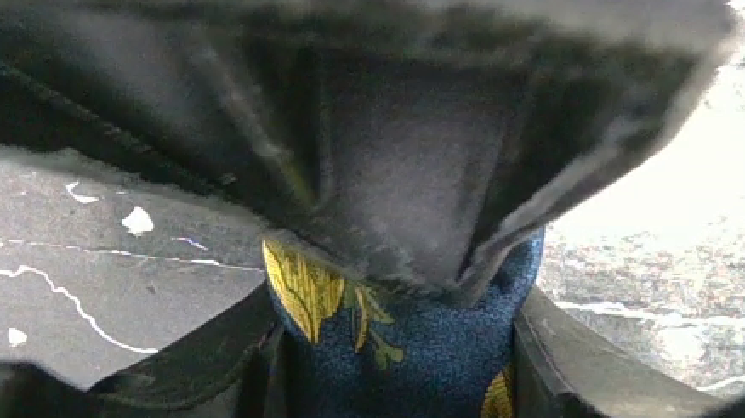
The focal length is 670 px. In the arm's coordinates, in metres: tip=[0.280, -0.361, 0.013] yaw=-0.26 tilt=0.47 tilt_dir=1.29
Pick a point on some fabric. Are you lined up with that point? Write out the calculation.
Fabric: at (403, 400)
Spot straight below the gripper: (410, 263)
Gap right in the picture ≈ -0.001 m
Gap up in the picture ≈ 0.004 m
Picture right, in the arm's axes = (cos(yaw), sin(yaw)) = (cos(-0.26), sin(-0.26)) = (0.966, -0.257)
Picture up, in the arm's axes = (-sin(yaw), cos(yaw)) = (0.257, 0.966)
Move = gap right * picture right + gap up * picture up = -0.001 * (0.966, -0.257) + 0.004 * (0.257, 0.966) = (0.000, 0.004) m
Target = tip + move = (0.280, -0.361) + (0.000, 0.004) = (0.280, -0.357) m
Length of the move = sqrt(0.000^2 + 0.004^2) = 0.004 m
Lined up (within 0.02 m)? 0.004 < 0.02, so yes
